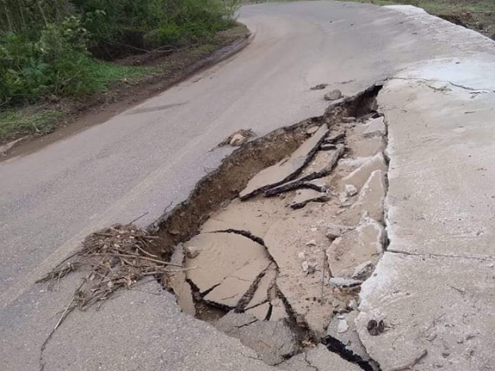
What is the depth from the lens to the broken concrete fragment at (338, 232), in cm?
398.2
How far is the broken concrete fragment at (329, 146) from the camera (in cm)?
562.5
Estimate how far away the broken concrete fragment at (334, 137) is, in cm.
583.6
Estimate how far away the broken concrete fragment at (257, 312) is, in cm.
333.0
